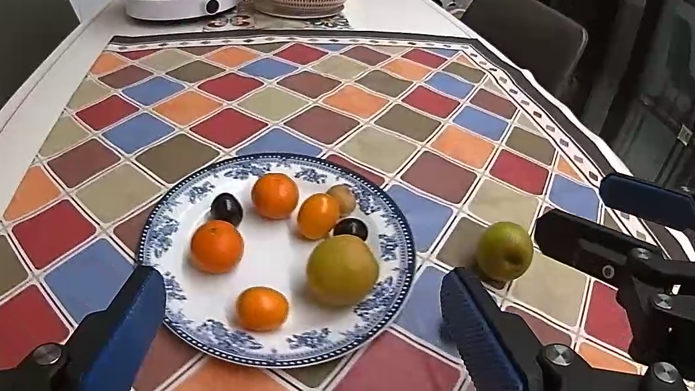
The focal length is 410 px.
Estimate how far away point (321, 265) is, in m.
0.270
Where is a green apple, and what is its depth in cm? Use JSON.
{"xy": [503, 251], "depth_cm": 28.9}
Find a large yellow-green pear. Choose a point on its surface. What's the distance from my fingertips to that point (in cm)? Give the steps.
Where the fingertips would meet: at (302, 269), depth: about 13.1 cm
Large yellow-green pear: at (340, 269), depth: about 26.5 cm
Forward = object depth - fingertip depth = 26.5 - 13.1 = 13.4 cm
Right of the fingertips: about 2.5 cm
Down from the fingertips: about 3.6 cm
Straight-line distance = sqrt(forward^2 + right^2 + down^2) = sqrt(13.4^2 + 2.5^2 + 3.6^2) = 14.1 cm
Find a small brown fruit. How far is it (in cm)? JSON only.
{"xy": [343, 197], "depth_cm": 34.8}
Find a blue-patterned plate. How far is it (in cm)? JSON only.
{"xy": [167, 237], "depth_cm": 31.9}
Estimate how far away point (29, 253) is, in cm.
29.9
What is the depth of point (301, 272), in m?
0.309
